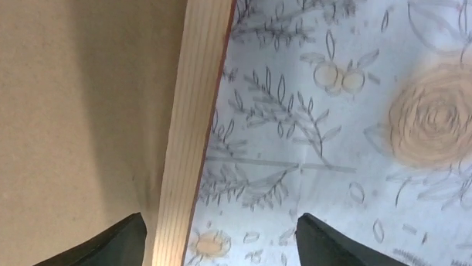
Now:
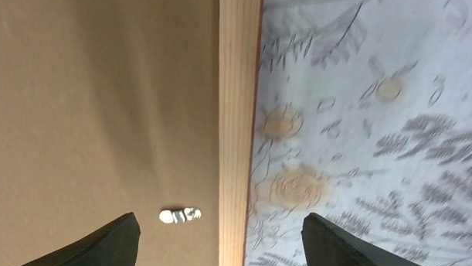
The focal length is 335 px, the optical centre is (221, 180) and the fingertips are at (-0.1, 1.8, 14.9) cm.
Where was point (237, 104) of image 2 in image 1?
[174, 223]
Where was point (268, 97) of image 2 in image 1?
[202, 223]
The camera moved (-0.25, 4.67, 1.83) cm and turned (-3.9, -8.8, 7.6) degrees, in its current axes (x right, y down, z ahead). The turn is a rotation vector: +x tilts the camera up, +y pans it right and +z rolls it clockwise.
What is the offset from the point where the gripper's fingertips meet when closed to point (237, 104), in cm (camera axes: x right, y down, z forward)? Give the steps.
In image 1: (174, 223)
Lens distortion: small
With the camera's turn undone = (174, 223) rotated by (3.9, 8.8, -7.6) degrees = (230, 202)
Shift in y = 202 - 104 = 98 px
Pixels from centre = 202 - 180 = 22 px
Depth = (focal length * move down - pixels from centre * move ahead) / shift = (335 * 4.67 - 22 * 1.83) / 98 = (1564.45 - 40.26) / 98 = 1524.19 / 98 = 15.6 cm
Right of the camera = (x - centre x) * depth / focal length = (237 - 221) * 15.6 / 335 = 0.7 cm
Down from the camera = (y - centre y) * depth / focal length = (104 - 180) * 15.6 / 335 = -3.5 cm
Offset = (right, down, depth) - fingertips = (0.7, -3.5, 15.6) - (-0.1, 1.8, 14.9) = (0.8, -5.3, 0.7) cm
Between the fingers? no
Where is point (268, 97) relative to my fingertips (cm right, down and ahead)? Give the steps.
In image 1: (202, 223)
Lens distortion: small
With the camera's turn undone = (202, 223) rotated by (3.9, 8.8, -7.6) degrees = (258, 199)
Shift in y = 199 - 97 = 102 px
Pixels from centre = 199 - 180 = 19 px
Depth = (focal length * move down - pixels from centre * move ahead) / shift = (335 * 4.67 - 19 * 1.83) / 102 = (1564.45 - 34.77) / 102 = 1529.68 / 102 = 15.0 cm
Right of the camera = (x - centre x) * depth / focal length = (268 - 221) * 15.0 / 335 = 2.1 cm
Down from the camera = (y - centre y) * depth / focal length = (97 - 180) * 15.0 / 335 = -3.7 cm
Offset = (right, down, depth) - fingertips = (2.1, -3.7, 15.0) - (-0.1, 1.8, 14.9) = (2.2, -5.5, 0.1) cm
Between the fingers? no
